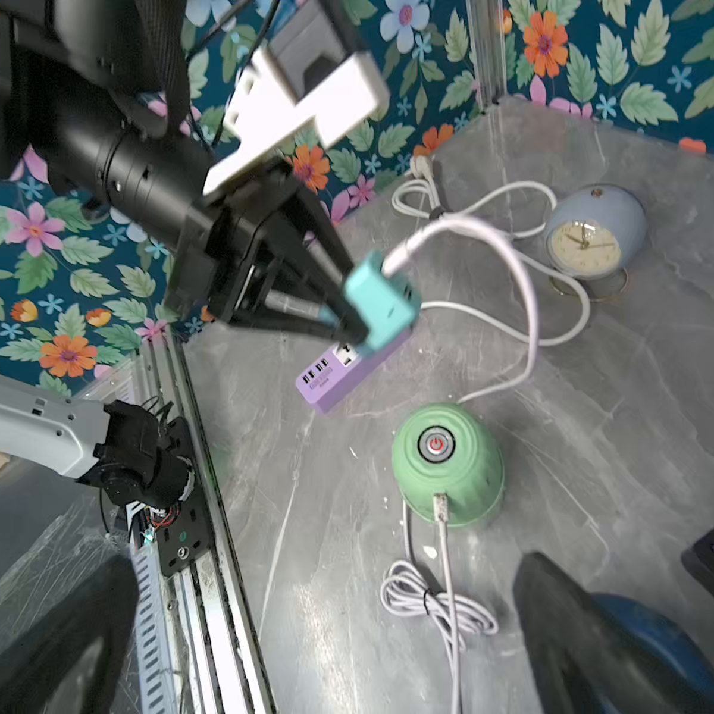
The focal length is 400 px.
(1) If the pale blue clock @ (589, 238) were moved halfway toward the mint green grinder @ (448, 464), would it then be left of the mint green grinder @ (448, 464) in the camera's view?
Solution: No.
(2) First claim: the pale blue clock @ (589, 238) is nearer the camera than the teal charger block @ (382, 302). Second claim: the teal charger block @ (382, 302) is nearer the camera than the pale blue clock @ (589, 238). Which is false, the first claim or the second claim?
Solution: The first claim.
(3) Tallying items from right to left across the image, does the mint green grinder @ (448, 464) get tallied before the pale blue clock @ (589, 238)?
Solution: No.
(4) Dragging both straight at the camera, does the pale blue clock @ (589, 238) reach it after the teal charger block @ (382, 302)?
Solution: Yes.
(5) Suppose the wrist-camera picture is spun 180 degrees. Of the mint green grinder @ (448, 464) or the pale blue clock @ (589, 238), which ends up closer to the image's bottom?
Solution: The pale blue clock.
